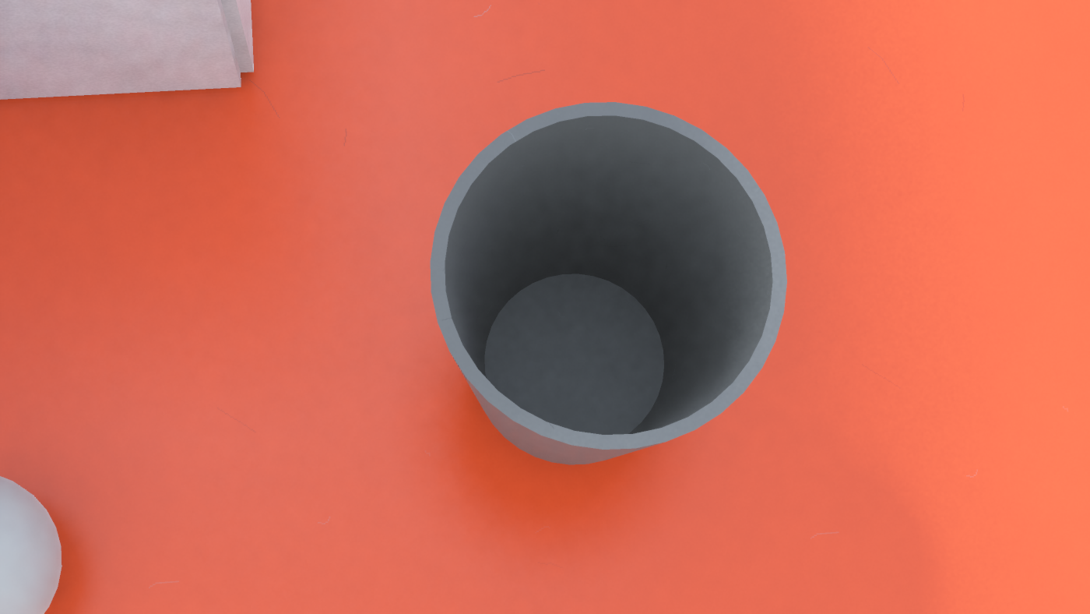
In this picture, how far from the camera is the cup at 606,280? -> I'd say 48.1 centimetres.
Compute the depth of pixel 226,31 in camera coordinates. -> Pixel 226,31 sits about 45.5 centimetres away.
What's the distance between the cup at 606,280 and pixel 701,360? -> Estimated: 5.2 centimetres.
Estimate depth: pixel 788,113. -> Roughly 49.9 centimetres from the viewpoint.
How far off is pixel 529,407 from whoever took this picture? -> It's about 47.3 centimetres away.
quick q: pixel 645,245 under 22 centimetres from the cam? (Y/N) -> N
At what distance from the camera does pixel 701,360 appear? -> Around 43.8 centimetres.
